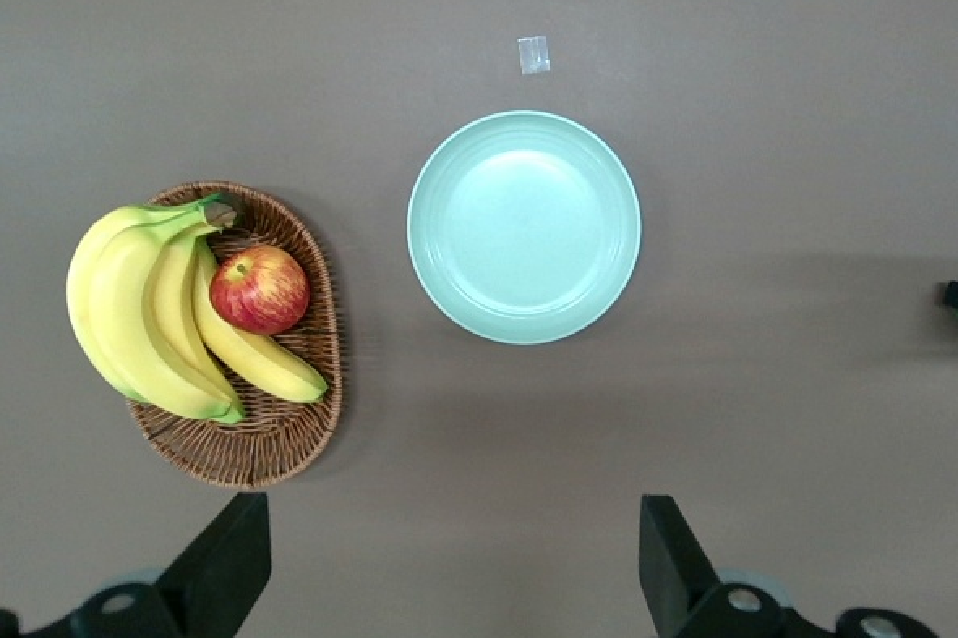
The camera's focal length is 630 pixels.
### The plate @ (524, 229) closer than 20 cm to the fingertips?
no

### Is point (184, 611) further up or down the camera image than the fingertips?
down

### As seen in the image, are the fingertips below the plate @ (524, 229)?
yes

